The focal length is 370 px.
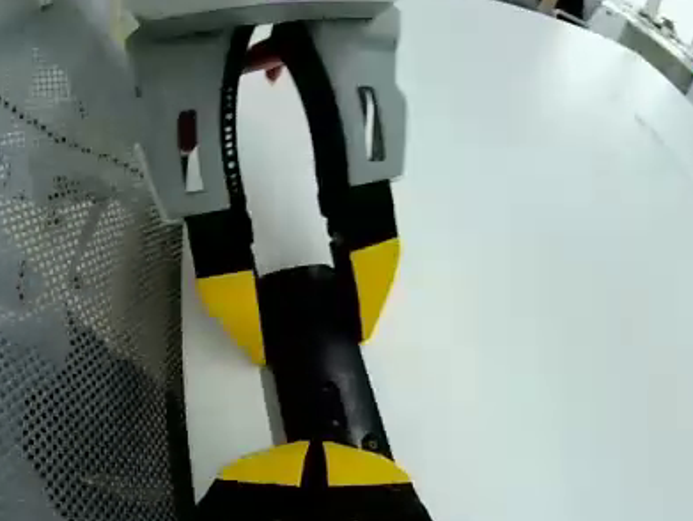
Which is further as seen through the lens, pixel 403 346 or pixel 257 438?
pixel 403 346

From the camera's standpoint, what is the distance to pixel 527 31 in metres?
0.525

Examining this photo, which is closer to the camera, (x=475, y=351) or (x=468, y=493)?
(x=468, y=493)

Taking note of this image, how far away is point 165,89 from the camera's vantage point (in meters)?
0.097

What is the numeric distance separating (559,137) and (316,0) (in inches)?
11.99

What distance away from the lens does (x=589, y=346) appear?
0.177 m

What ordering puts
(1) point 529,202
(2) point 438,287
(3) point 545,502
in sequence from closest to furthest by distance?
(3) point 545,502, (2) point 438,287, (1) point 529,202

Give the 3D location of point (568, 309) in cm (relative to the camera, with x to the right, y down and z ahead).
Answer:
(13.0, 2.8, 19.0)

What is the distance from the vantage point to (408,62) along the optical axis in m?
0.345

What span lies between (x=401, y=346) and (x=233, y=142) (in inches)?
4.48

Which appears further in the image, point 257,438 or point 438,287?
point 438,287

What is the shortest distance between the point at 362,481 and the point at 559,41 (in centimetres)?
76.5

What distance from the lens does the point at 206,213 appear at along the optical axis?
0.123 meters

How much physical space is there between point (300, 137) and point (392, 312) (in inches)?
5.61

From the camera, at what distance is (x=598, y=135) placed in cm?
32.1

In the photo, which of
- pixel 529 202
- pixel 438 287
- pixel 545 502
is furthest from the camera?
pixel 529 202

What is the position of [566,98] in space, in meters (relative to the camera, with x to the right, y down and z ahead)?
(0.268, -0.192, 0.363)

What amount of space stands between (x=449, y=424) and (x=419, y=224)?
0.113 meters

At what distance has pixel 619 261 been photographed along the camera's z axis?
0.714 feet

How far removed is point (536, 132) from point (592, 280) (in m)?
0.160

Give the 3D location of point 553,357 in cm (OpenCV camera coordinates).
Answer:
(11.0, 5.0, 17.2)

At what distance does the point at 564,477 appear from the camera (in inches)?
5.27

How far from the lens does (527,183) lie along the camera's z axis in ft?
0.819
